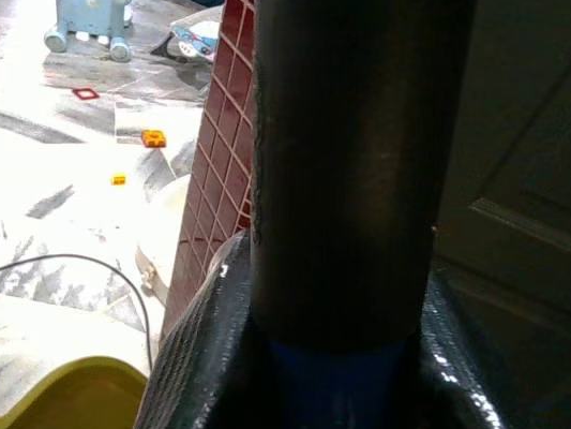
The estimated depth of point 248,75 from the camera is 45 centimeters.
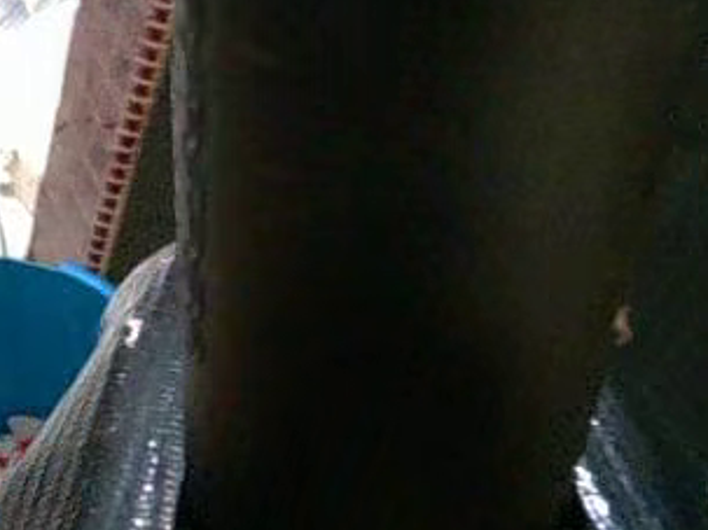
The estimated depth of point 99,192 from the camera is 95 centimeters.
